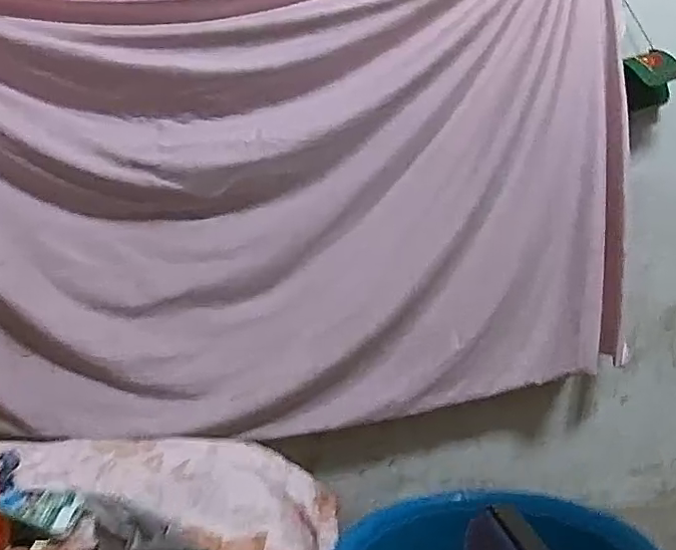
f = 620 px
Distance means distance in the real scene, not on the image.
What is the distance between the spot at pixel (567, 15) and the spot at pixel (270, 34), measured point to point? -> about 0.67 m
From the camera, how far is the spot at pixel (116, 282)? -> about 1.15 m
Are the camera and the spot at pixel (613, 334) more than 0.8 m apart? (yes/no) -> yes
